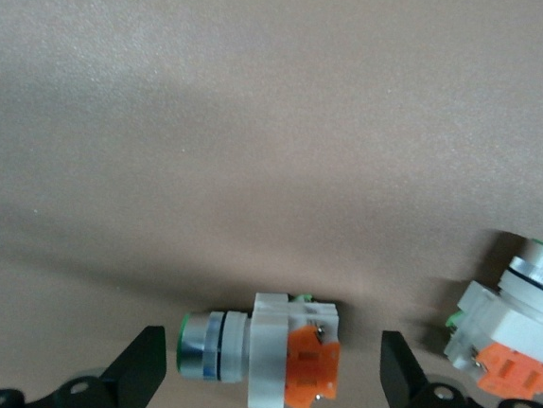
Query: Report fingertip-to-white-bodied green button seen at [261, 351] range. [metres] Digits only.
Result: 0.034
